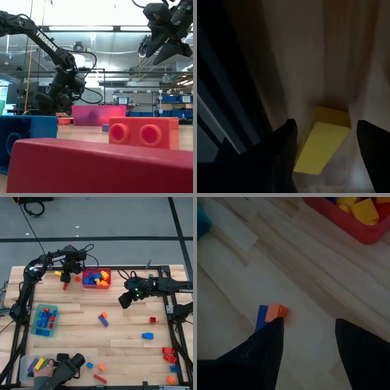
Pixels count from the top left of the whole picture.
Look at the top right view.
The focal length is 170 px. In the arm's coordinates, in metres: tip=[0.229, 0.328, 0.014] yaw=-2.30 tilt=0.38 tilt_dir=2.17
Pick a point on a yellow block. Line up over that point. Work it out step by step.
Yellow block: at (321, 140)
Spot straight below the gripper: (330, 128)
Error right in the image ≈ -0.006 m
Error up in the image ≈ -0.010 m
Image right, in the arm's axes = (cos(yaw), sin(yaw)) = (cos(-2.30), sin(-2.30)) = (-0.666, -0.746)
Image up, in the arm's axes = (-sin(yaw), cos(yaw)) = (0.746, -0.666)
Move = error right * image right + error up * image up = -0.006 * (-0.666, -0.746) + (-0.010) * (0.746, -0.666) = (-0.003, 0.011) m
New position = tip + move = (0.229, 0.328) + (-0.003, 0.011) = (0.226, 0.339) m
Distance to move = sqrt((-0.003)^2 + 0.011^2) = 0.011 m
Lined up already (within 0.02 m)? 0.011 < 0.02, so yes
